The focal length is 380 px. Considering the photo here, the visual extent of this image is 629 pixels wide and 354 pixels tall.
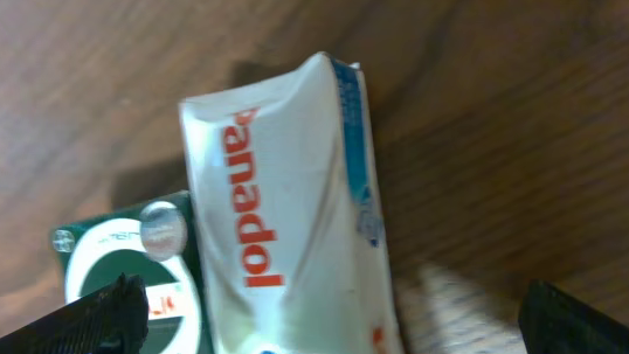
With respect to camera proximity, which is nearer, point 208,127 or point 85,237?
point 208,127

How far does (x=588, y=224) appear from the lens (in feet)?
0.296

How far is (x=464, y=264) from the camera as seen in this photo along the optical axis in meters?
0.103

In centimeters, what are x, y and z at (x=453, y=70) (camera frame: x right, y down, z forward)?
(3.8, -2.9, 10.1)

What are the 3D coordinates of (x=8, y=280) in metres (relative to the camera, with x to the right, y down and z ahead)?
(-0.150, 0.051, 0.193)

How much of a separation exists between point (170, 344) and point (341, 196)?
0.232ft

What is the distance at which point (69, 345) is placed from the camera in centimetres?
7.2

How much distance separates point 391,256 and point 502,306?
0.032 m

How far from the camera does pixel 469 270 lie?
102 mm

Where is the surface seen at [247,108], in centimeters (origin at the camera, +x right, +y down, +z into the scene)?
(-1.7, -1.8, 10.0)

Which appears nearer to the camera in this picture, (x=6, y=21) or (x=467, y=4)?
(x=467, y=4)

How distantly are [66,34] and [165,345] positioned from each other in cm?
13.8

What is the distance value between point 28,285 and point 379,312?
17.7 cm

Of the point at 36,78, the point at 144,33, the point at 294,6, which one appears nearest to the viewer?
the point at 294,6

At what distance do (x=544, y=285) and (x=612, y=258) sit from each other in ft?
0.064

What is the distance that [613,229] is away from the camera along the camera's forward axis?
3.47 inches

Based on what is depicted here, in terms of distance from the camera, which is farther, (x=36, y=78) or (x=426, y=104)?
(x=36, y=78)

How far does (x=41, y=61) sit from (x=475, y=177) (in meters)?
0.189

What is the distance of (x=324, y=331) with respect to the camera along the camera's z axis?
9.2 cm

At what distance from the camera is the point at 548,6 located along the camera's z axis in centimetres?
9.1

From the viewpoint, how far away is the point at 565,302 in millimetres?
78

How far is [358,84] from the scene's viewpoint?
0.106 m

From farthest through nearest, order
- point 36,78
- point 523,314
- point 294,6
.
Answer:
point 36,78
point 294,6
point 523,314
